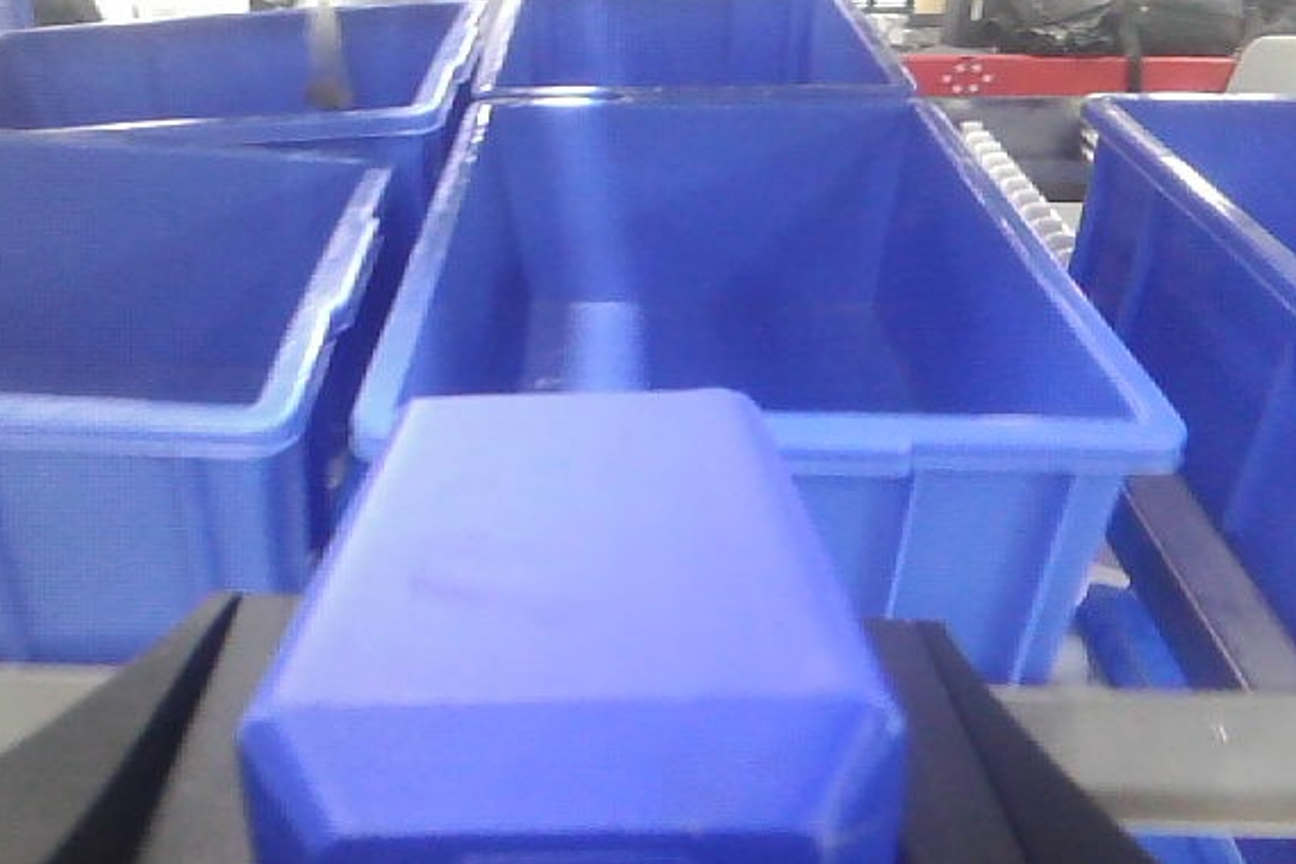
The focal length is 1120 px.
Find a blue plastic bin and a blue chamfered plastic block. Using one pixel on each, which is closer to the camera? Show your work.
Blue plastic bin: pixel (815, 258), depth: about 89.8 cm
Blue chamfered plastic block: pixel (574, 735), depth: about 7.2 cm
Compare the depths: 7.2 < 89.8
Closer to the camera: blue chamfered plastic block
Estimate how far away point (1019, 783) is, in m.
0.086
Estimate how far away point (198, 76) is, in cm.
108.4
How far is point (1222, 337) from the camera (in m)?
0.661
